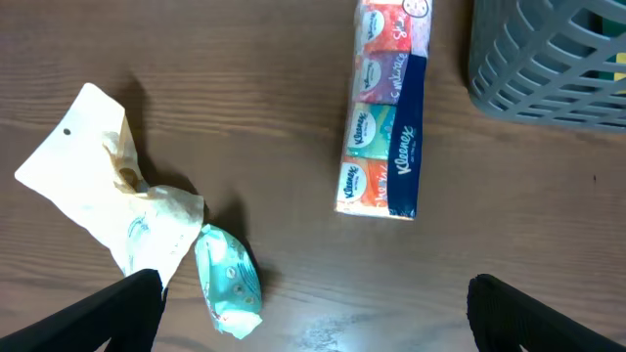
Question: With the camera turning leftward, would whatever is at the centre of the current view leave the shot later or earlier than the cream paper bag at <88, 186>?
Answer: Earlier.

Question: If the tissue pack were knocked directly away from the small teal packet at <227, 279>, would it slide toward the right or left edge of the picture?
Answer: Right.

Question: Hooking the cream paper bag at <88, 186> and towing it rightward across the picture would take it which way, toward the centre or away from the centre?
Answer: Toward the centre.

Question: In pixel coordinates with the origin at the top-left and y increasing downward, which has the larger y value: the tissue pack or the small teal packet at <227, 279>?
Answer: The small teal packet.

Question: If a person described the tissue pack as being to the left of the small teal packet at <227, 279> here, did they make an error?
Answer: Yes.

